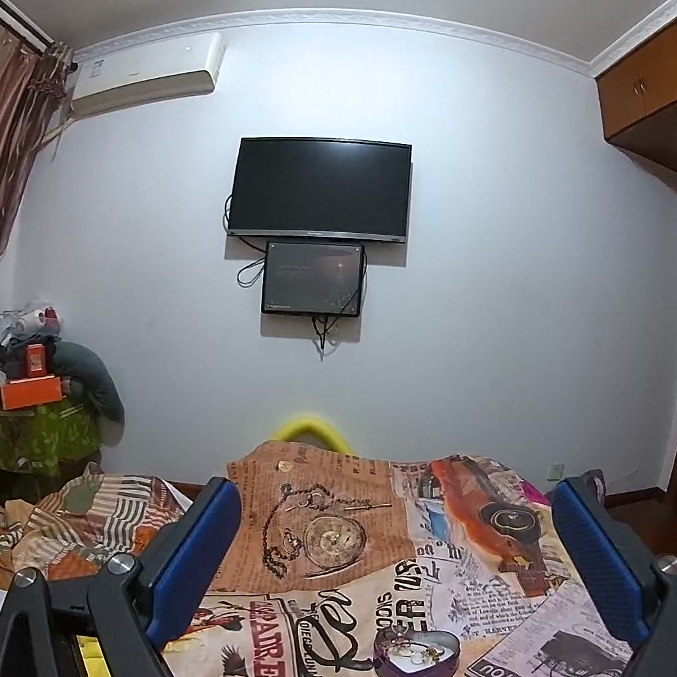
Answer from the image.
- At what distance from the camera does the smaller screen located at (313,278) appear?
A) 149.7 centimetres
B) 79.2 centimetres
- A
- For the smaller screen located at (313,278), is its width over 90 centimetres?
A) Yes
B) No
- B
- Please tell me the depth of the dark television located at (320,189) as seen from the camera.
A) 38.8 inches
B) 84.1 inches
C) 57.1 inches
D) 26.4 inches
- C
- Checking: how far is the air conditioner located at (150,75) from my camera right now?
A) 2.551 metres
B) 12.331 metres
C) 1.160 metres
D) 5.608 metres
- C
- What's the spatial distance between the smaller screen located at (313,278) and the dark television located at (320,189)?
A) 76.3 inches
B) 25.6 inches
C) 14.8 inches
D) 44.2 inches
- C
